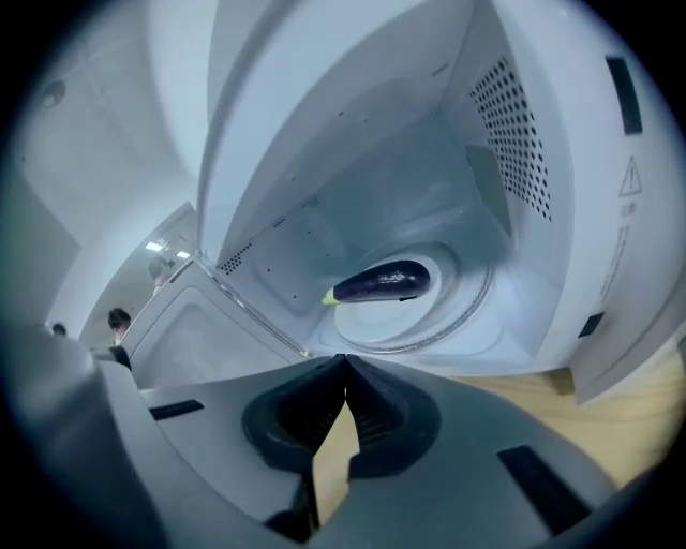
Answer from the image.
Prompt: How far away from the viewer does the surface at (324, 291) sit? Reply in plain English.
Response: The surface at (324, 291) is at a depth of 32.0 centimeters.

Prompt: the depth at the surface at (286, 277)? Reply in plain English.
Response: The surface at (286, 277) appears at a camera distance of 26.9 centimeters.

Prompt: Let me know whether the surface at (419, 221) is farther from the camera than 20 centimeters.
Response: yep

